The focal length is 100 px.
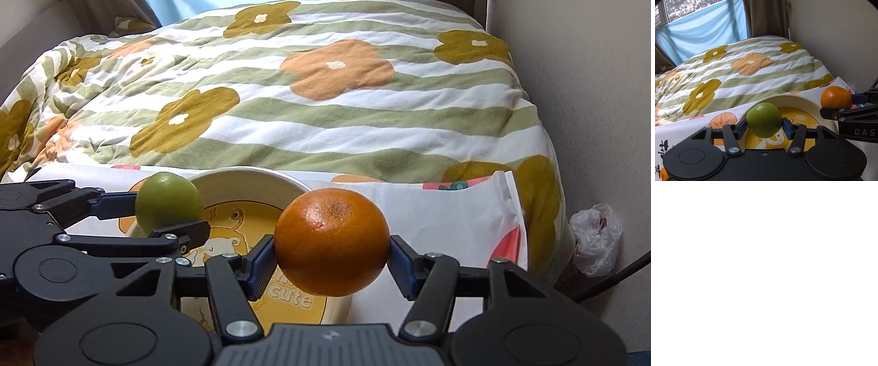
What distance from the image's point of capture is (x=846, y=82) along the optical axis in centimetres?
60.3

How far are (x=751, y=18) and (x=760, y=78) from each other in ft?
2.928

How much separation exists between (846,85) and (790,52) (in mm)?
600

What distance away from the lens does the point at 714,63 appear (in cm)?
76.0

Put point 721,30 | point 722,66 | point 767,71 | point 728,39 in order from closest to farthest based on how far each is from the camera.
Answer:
point 767,71, point 722,66, point 721,30, point 728,39

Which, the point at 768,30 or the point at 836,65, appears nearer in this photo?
the point at 836,65

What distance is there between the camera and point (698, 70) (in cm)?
75.4

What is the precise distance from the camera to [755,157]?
0.056 meters

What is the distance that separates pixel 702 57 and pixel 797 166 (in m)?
1.138

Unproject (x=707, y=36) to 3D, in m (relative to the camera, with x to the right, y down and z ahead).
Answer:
(-0.743, -0.775, 1.040)

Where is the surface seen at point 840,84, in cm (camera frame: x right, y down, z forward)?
(22.1, -3.5, 24.7)

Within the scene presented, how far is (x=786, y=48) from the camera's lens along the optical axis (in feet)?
2.595

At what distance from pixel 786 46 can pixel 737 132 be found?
899mm

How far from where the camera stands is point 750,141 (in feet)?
0.619

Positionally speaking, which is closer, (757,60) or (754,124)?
(754,124)

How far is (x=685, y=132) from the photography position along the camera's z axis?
21.0 centimetres

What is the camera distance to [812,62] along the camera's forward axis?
0.617 metres

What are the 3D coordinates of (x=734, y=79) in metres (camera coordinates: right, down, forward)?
(-0.180, -0.105, 0.594)

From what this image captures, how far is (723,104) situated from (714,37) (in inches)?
44.02

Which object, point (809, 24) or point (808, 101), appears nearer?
point (808, 101)

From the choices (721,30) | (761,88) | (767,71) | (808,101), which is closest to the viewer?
(808,101)

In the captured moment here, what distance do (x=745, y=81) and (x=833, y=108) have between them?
0.511 m

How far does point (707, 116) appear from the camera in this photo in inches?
9.60
